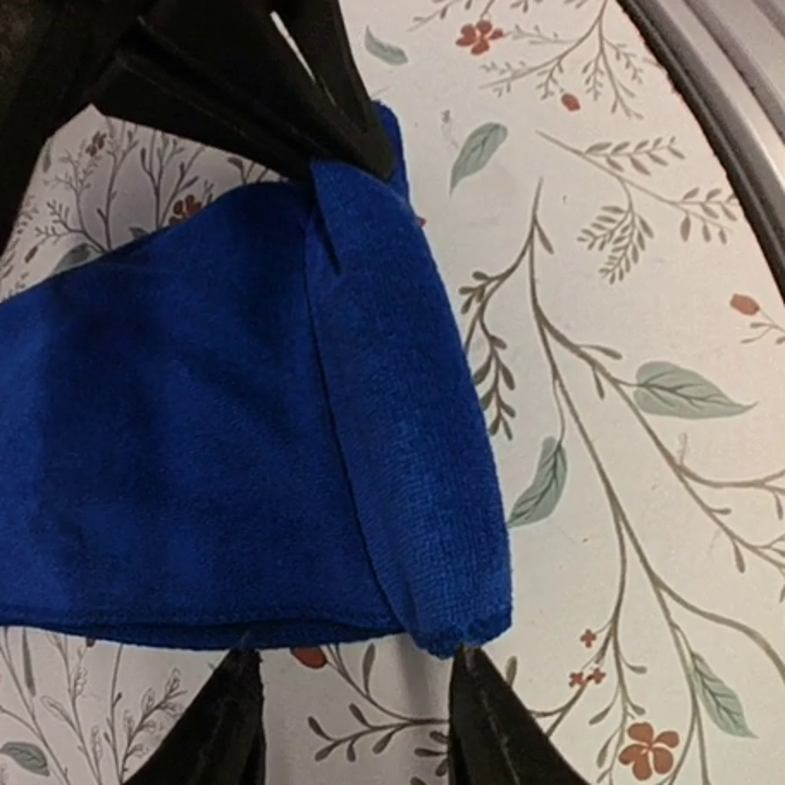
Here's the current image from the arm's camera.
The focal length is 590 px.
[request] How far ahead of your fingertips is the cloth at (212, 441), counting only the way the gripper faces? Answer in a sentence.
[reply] Moving straight along its axis, the tool tip reaches the level of the cloth at (212, 441) after 3.2 inches.
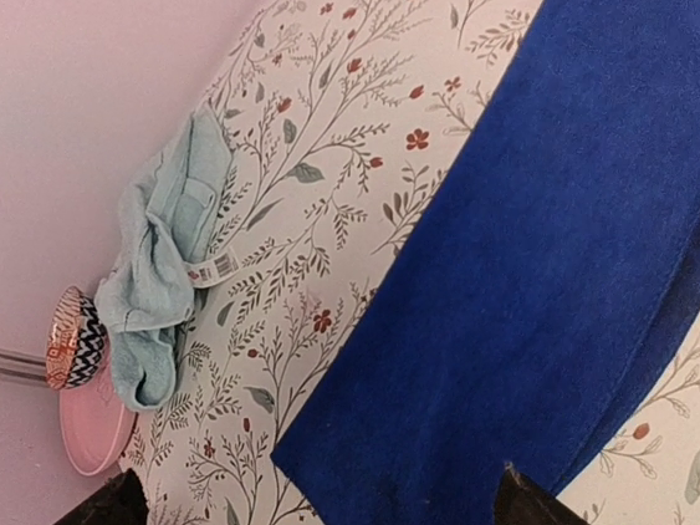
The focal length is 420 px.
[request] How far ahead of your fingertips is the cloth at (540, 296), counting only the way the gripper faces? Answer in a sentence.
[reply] Moving straight along its axis, the tool tip reaches the level of the cloth at (540, 296) after 3.8 inches.
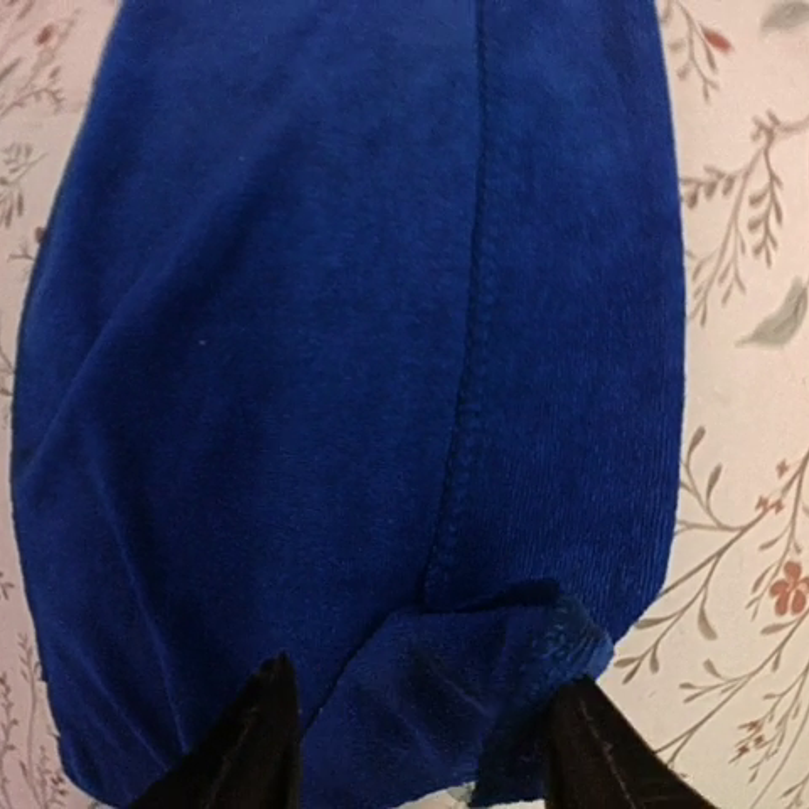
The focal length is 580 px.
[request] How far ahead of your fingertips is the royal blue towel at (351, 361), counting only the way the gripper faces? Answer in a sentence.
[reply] Moving straight along its axis, the tool tip reaches the level of the royal blue towel at (351, 361) after 3.2 inches.
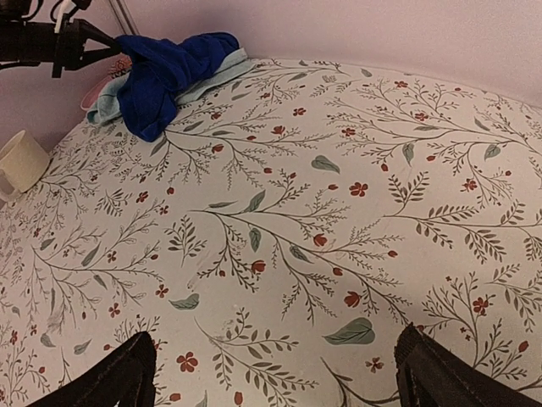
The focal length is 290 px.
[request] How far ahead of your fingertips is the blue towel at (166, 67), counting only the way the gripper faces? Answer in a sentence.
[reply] Moving straight along its axis, the tool tip reaches the level of the blue towel at (166, 67) after 14.4 inches.
